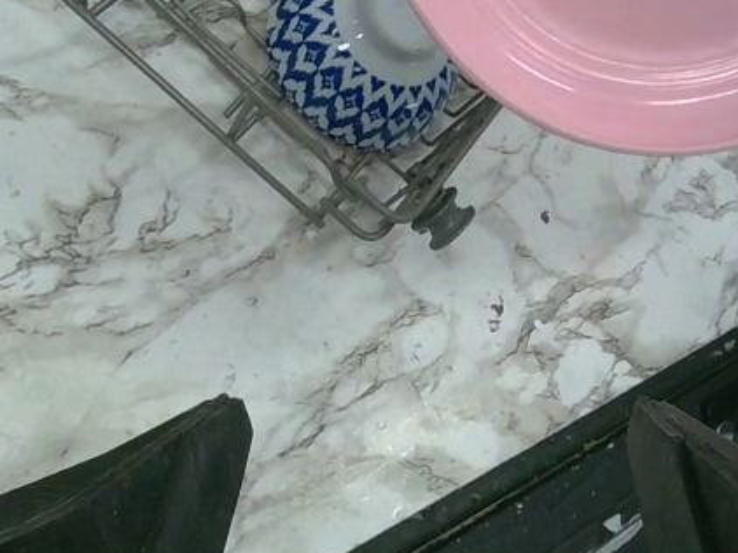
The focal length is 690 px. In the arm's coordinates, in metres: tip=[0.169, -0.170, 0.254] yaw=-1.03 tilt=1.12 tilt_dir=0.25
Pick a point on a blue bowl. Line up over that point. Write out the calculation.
Blue bowl: at (359, 63)
Going straight down, the gripper lands at: (214, 432)
Gap right in the image ≈ 0.048 m
Gap up in the image ≈ 0.189 m
Image right, in the arm's axes = (cos(yaw), sin(yaw)) = (cos(-1.03), sin(-1.03)) = (0.515, -0.857)
Image up, in the arm's axes = (-sin(yaw), cos(yaw)) = (0.857, 0.515)
Move = gap right * image right + gap up * image up = 0.048 * (0.515, -0.857) + 0.189 * (0.857, 0.515) = (0.187, 0.056) m
Goal = tip + move = (0.169, -0.170) + (0.187, 0.056) = (0.356, -0.114) m
Length of the move = sqrt(0.187^2 + 0.056^2) = 0.195 m
Lined up before moving (within 0.02 m)? 0.195 >= 0.02, so no
